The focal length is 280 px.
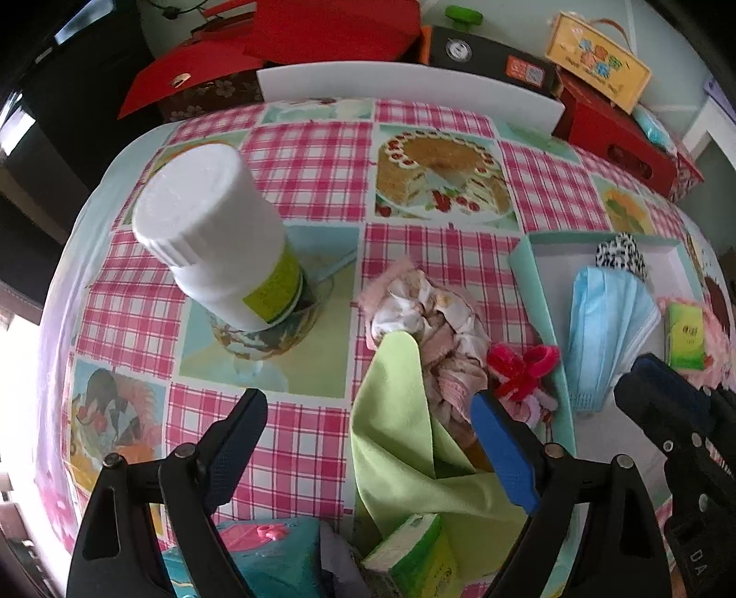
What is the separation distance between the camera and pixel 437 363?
0.453 feet

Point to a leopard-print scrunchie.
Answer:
[620,253]

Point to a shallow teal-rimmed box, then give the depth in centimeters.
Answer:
(543, 294), 13.9 centimeters

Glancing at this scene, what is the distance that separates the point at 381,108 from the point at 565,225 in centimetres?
21.2

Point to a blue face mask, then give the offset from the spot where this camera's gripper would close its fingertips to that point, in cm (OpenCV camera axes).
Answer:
(606,313), offset (14.0, -3.7, -1.0)

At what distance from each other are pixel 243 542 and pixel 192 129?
0.388 metres

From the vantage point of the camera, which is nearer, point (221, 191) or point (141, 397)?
point (221, 191)

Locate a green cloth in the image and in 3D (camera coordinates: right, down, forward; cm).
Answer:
[400,433], at (1.6, 5.7, 12.9)

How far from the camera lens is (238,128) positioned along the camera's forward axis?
228 millimetres

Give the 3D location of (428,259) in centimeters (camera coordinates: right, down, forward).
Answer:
(4.2, -3.8, 18.4)

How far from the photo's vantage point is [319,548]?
0.311ft

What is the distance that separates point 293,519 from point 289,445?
4.6 cm

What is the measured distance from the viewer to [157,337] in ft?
0.532

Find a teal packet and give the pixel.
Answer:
[248, 556]

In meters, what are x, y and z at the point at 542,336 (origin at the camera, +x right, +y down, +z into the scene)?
(0.105, 0.011, 0.145)

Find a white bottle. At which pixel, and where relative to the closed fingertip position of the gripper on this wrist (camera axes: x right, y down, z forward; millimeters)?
[221,239], offset (-50, -61, -45)

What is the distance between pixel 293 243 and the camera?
0.188 meters

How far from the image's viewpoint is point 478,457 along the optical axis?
0.138m

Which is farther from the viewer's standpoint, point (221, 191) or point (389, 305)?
point (389, 305)

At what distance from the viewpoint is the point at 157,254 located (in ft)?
0.260

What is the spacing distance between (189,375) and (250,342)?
0.163 feet

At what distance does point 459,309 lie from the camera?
145 millimetres

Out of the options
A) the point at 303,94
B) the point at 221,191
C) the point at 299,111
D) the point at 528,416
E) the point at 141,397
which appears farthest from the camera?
the point at 303,94
